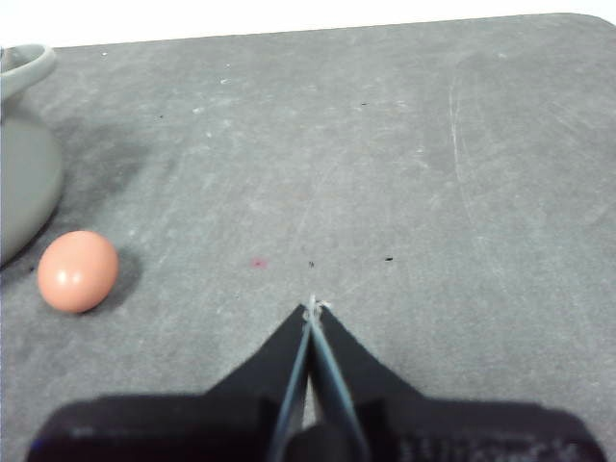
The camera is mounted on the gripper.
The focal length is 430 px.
Prompt: The gripper must shift which way to line up with the egg, left or right?
Response: Pretty sure it's left.

Prompt: Report the depth value at the egg. Answer in centimetres.
Response: Estimated at 25.1 centimetres.

Prompt: does the gripper need to shift left to line up with the pot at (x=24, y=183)
Write 1 for yes and 0 for no.
Response: 1

